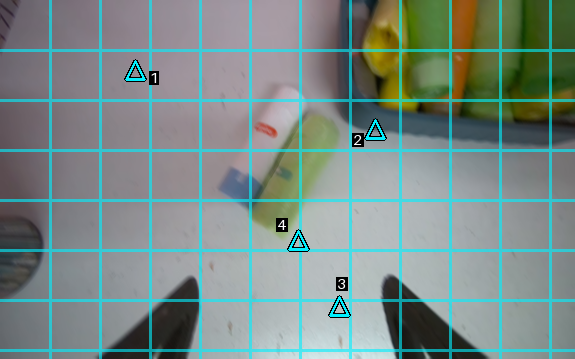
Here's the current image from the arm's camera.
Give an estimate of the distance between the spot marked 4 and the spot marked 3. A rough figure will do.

Approx. 8 cm.

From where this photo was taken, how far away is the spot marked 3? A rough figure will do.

Approx. 23 cm.

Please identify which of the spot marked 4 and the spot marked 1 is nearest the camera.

The spot marked 4.

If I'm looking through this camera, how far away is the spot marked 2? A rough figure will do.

Approx. 26 cm.

